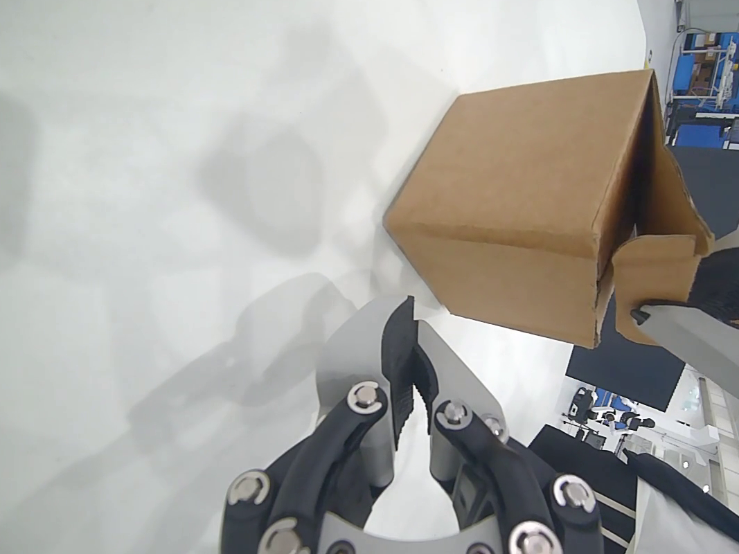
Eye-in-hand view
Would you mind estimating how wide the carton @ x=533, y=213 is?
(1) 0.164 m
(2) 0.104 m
2
